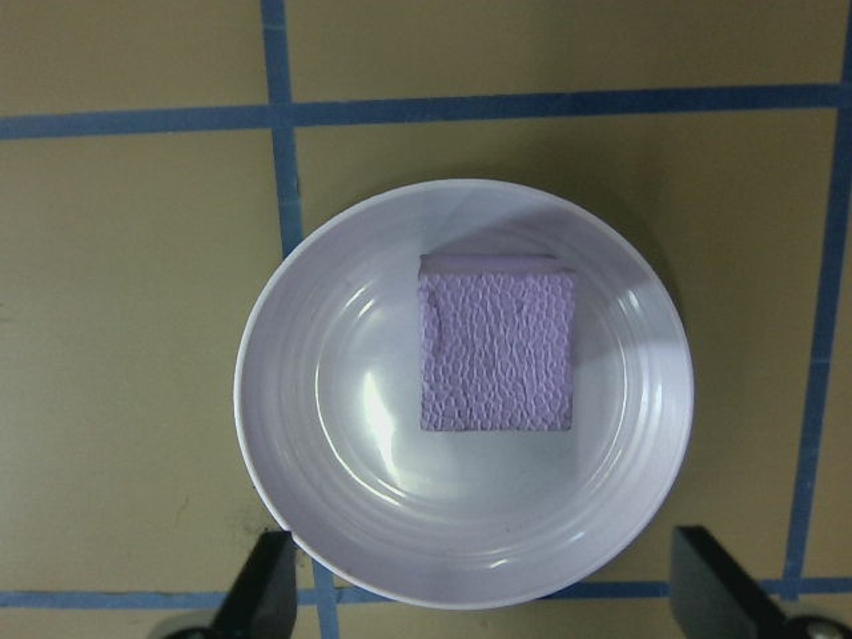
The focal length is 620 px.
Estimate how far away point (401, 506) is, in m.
0.302
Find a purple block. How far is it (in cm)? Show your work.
Position in the image: (495, 312)
Endpoints: (422, 342), (570, 342)
Apparent span = 570 - 422 = 148 px
Real span: about 5.2 cm
Distance = focal length * real span / apparent span = 620 * 5.2 / 148 = 21.8 cm
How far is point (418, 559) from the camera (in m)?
0.299
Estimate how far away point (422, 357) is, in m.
0.221
